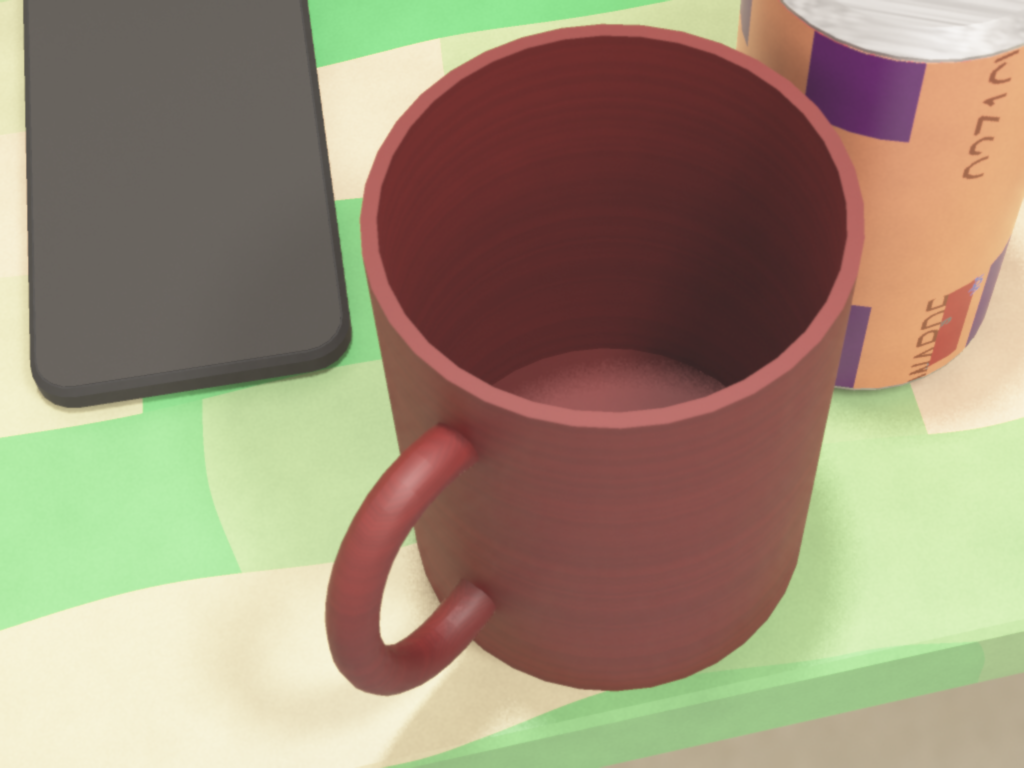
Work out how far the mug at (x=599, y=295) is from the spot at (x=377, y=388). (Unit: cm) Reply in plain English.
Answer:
~6.0 centimetres
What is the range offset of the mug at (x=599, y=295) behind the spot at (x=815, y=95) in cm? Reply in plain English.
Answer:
Roughly 6.7 centimetres farther from the camera.
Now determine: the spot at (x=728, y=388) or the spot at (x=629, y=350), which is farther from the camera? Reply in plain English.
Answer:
The spot at (x=629, y=350).
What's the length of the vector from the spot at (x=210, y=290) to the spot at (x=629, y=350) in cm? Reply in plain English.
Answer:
My estimate is 10.3 centimetres.
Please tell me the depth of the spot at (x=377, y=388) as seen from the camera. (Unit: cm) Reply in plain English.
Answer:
43.3 centimetres, roughly.
